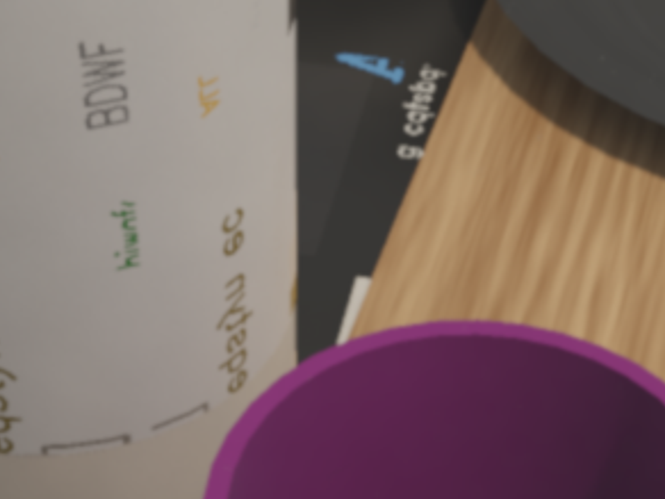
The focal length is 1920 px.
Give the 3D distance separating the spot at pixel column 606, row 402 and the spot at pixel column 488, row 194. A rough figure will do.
15 centimeters
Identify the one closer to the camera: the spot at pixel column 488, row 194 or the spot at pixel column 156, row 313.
The spot at pixel column 156, row 313
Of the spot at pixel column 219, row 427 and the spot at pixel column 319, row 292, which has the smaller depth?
The spot at pixel column 219, row 427
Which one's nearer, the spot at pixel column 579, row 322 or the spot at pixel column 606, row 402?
The spot at pixel column 606, row 402
